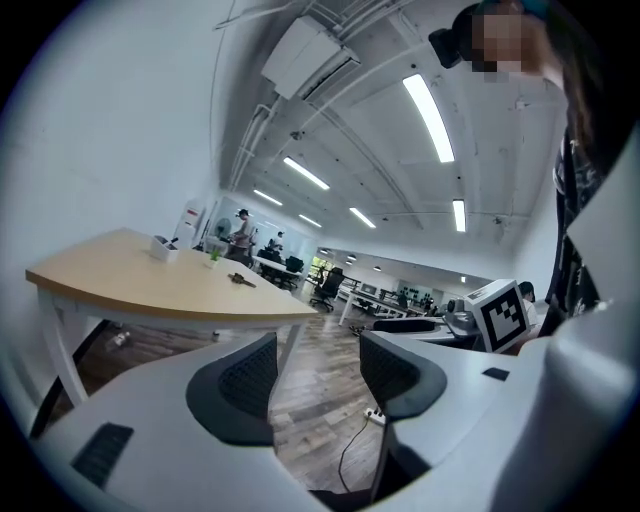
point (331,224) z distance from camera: 595.0 cm
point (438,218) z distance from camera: 379.2 cm
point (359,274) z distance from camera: 579.6 cm
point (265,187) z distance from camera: 528.1 cm
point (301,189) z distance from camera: 568.3 cm
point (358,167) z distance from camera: 342.4 cm
